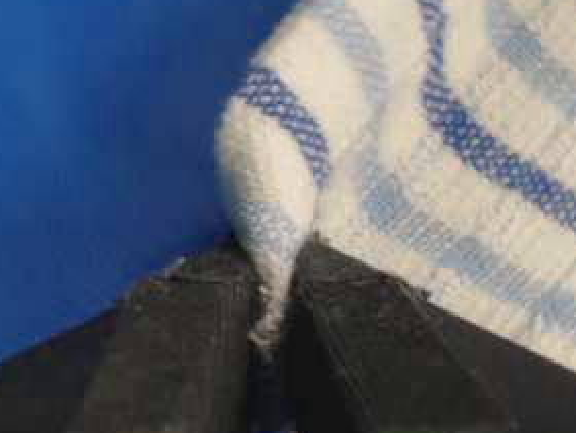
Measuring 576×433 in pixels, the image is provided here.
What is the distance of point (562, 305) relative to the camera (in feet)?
0.580

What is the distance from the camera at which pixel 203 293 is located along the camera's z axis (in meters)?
0.121

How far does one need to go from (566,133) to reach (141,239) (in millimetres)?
61

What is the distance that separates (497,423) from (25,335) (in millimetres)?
93

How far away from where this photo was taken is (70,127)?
177 millimetres

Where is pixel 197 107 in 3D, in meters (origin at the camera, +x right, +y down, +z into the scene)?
(-0.013, -0.015, 0.180)

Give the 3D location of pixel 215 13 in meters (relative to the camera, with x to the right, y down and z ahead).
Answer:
(-0.010, -0.029, 0.187)

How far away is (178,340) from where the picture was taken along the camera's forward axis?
0.347ft

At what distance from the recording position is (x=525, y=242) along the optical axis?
0.178 m

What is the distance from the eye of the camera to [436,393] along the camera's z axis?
0.302ft

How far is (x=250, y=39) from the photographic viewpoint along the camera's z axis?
7.29 inches

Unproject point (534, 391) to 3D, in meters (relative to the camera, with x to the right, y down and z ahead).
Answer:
(0.017, 0.012, 0.092)

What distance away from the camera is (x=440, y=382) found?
9.4cm

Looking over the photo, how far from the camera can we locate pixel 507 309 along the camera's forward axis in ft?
0.578
